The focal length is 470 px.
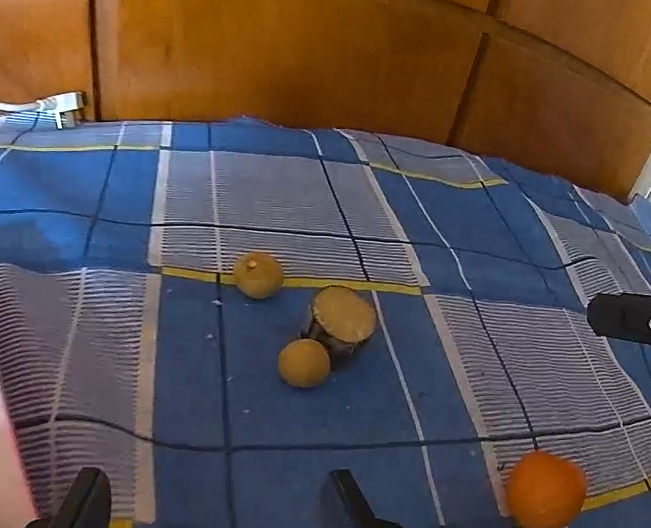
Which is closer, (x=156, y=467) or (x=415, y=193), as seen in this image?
(x=156, y=467)

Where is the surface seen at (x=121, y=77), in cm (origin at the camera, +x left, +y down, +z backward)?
(18.1, -18.8, -39.4)

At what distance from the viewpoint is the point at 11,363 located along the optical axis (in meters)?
0.175

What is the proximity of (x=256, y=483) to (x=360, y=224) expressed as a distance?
0.690 ft

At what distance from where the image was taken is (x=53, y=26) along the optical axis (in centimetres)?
33.8

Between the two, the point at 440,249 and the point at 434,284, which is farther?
the point at 440,249

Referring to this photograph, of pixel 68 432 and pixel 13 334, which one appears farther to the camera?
pixel 13 334

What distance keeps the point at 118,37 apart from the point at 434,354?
37.5 centimetres

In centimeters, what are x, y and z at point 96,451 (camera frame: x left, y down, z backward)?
(8.6, 7.0, -15.1)

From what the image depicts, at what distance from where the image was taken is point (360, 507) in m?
0.094

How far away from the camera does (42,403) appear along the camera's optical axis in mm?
162

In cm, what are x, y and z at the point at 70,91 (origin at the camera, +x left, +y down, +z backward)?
(23.1, -18.0, -38.4)

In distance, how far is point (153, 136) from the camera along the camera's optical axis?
1.235ft

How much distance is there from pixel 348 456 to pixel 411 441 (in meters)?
0.035

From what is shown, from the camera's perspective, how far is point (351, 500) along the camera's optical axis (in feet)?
0.316

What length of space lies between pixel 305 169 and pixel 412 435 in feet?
0.780

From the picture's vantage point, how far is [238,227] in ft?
0.996

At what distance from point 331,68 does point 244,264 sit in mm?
282

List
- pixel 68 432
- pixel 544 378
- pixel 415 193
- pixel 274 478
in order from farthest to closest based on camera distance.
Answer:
pixel 415 193, pixel 544 378, pixel 274 478, pixel 68 432

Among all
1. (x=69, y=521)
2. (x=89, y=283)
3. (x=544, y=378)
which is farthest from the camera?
(x=544, y=378)

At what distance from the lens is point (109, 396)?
0.599ft

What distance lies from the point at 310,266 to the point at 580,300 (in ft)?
0.799

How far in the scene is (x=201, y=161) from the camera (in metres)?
0.359
